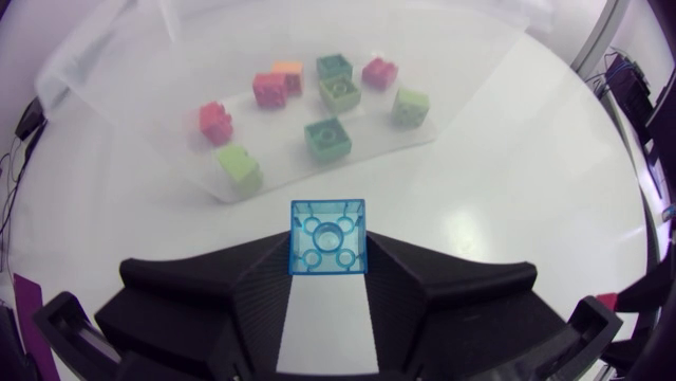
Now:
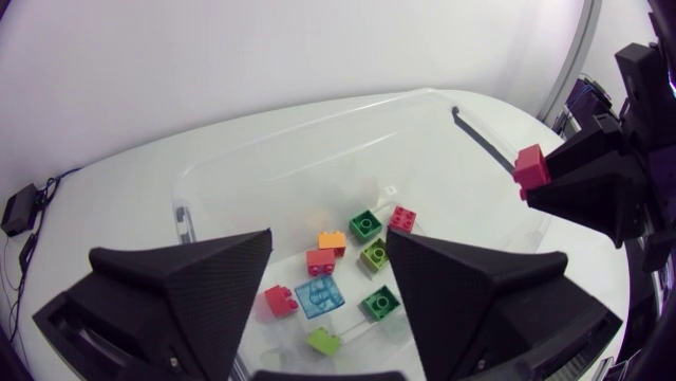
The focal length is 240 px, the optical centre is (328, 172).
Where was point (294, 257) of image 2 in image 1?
[250, 92]
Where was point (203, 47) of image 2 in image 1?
out of view
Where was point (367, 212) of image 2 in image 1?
[338, 55]
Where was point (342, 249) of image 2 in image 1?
[297, 79]
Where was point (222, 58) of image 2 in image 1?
out of view
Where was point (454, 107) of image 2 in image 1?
out of view
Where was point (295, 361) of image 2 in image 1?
[210, 199]
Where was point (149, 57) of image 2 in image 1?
out of view
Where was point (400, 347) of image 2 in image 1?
hidden
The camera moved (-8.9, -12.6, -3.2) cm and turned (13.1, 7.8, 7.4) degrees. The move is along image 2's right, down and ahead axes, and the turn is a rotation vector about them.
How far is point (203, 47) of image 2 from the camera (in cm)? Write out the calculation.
Same point in image 1: out of view, so can't triangulate
Depth ≈ 34.4 cm
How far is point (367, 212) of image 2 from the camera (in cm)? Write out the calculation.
Same point in image 1: (338, 55)
Lens distortion: too large to triangulate
Depth ≈ 31.4 cm
